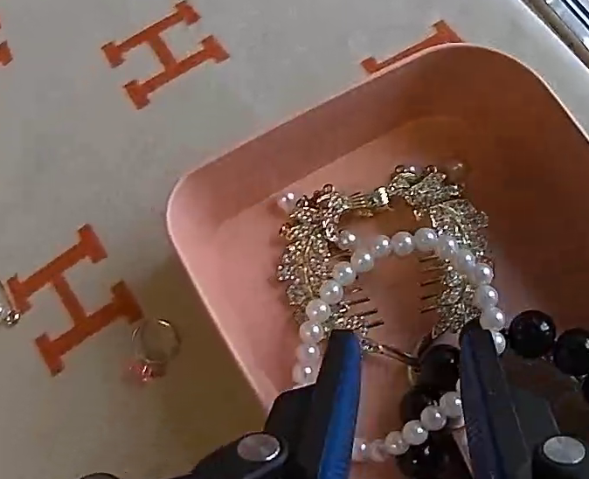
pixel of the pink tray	580,180
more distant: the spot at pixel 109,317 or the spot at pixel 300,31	the spot at pixel 300,31
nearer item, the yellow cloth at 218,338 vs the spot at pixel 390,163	not in the image
